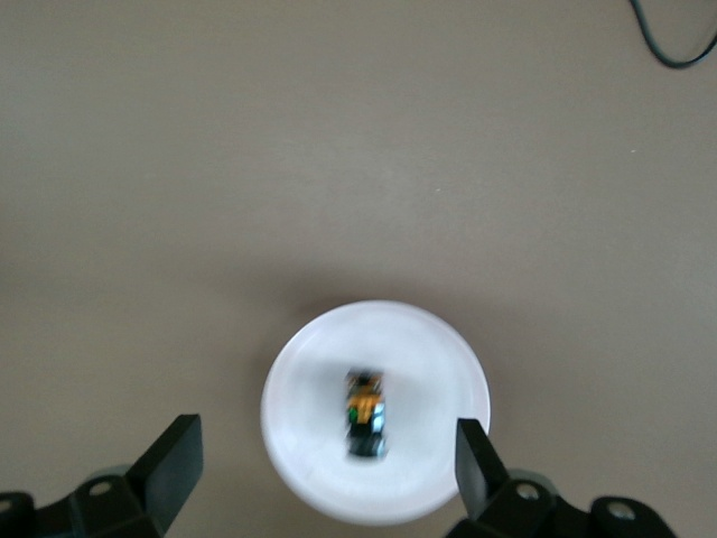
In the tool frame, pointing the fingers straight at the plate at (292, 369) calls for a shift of 4cm to the left and 4cm down.
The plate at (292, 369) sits 20cm from the gripper's fingertips.
